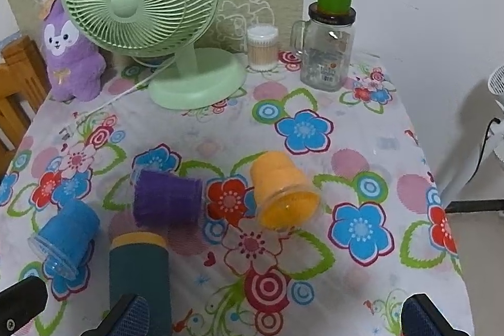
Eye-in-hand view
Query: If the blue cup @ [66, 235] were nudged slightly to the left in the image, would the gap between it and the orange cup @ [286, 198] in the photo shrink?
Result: no
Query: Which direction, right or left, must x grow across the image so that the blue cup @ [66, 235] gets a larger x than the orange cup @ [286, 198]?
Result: left
